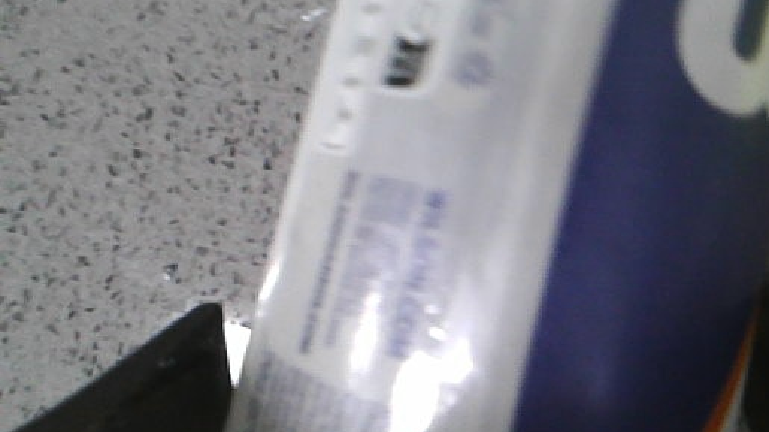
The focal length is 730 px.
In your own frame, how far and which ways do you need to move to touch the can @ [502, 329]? Relative to the gripper's fingertips, the can @ [502, 329] is positioned 0.0cm to the right, 2.5cm up and 3.1cm back.
